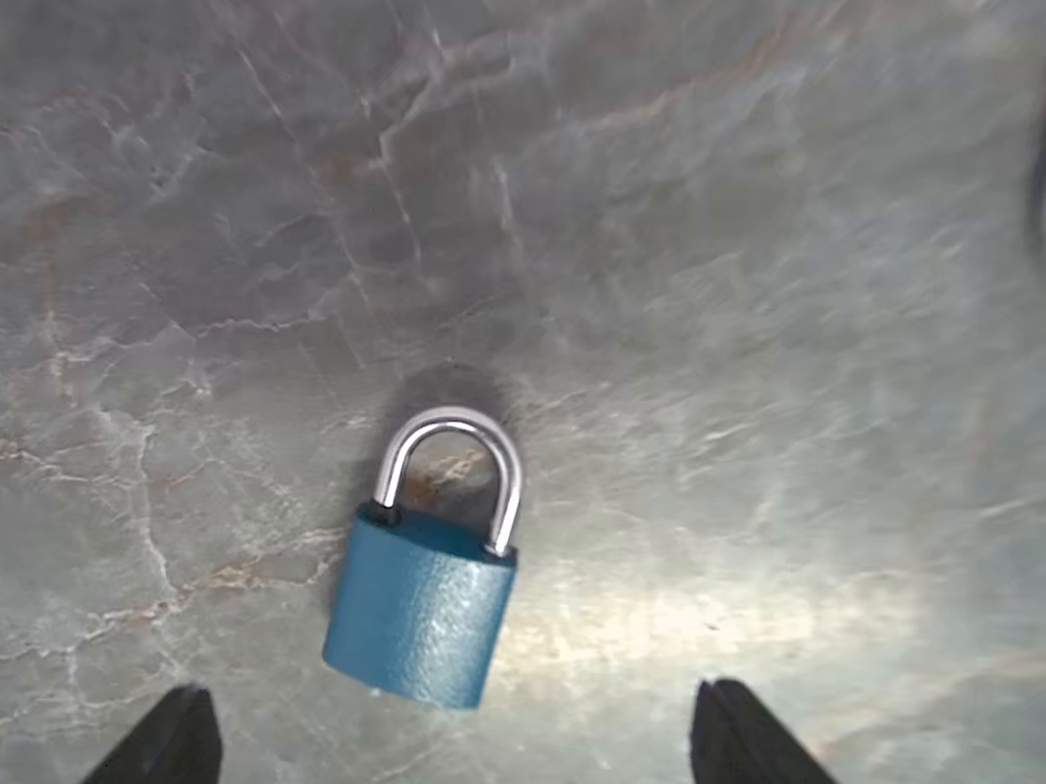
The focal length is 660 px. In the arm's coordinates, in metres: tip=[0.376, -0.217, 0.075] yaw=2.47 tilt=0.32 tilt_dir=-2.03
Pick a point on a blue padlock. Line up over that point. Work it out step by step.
Blue padlock: pixel (427, 579)
Where the gripper would land: (450, 574)
Gap right in the image ≈ -0.005 m
Gap up in the image ≈ -0.002 m
Image right, in the arm's axes = (cos(yaw), sin(yaw)) = (cos(2.47), sin(2.47)) = (-0.783, 0.622)
Image up, in the arm's axes = (-sin(yaw), cos(yaw)) = (-0.622, -0.783)
Move = gap right × image right + gap up × image up = -0.005 × (-0.783, 0.622) + (-0.002) × (-0.622, -0.783) = (0.005, -0.002) m
Target = tip + move = (0.376, -0.217) + (0.005, -0.002) = (0.381, -0.219) m
Distance to move = √(0.005² + (-0.002)²) = 0.005 m
Lined up to begin with (within 0.02 m)? 0.005 < 0.02, so yes
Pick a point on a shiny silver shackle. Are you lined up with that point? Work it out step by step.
Shiny silver shackle: pixel (434, 421)
Where the gripper would land: (450, 574)
Gap right in the image ≈ -0.005 m
Gap up in the image ≈ 0.028 m
Image right, in the arm's axes = (cos(yaw), sin(yaw)) = (cos(2.47), sin(2.47)) = (-0.783, 0.622)
Image up, in the arm's axes = (-sin(yaw), cos(yaw)) = (-0.622, -0.783)
Move = gap right × image right + gap up × image up = -0.005 × (-0.783, 0.622) + 0.028 × (-0.622, -0.783) = (-0.014, -0.025) m
Target = tip + move = (0.376, -0.217) + (-0.014, -0.025) = (0.362, -0.242) m
Distance to move = √((-0.014)² + (-0.025)²) = 0.029 m
Lined up (within 0.02 m)? 0.029 ≥ 0.02, so no
